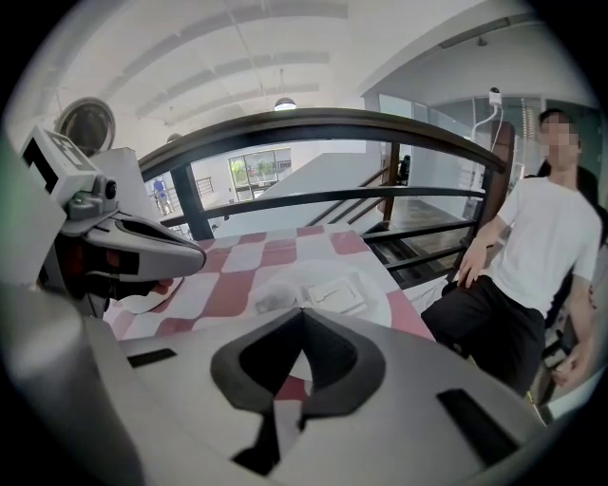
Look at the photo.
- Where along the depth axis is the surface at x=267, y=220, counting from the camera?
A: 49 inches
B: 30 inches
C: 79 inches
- C: 79 inches
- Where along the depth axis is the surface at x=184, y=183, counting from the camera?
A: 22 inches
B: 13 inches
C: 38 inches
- B: 13 inches
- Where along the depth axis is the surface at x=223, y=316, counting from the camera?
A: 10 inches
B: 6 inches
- B: 6 inches
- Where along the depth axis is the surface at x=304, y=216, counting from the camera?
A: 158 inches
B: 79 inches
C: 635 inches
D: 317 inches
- B: 79 inches
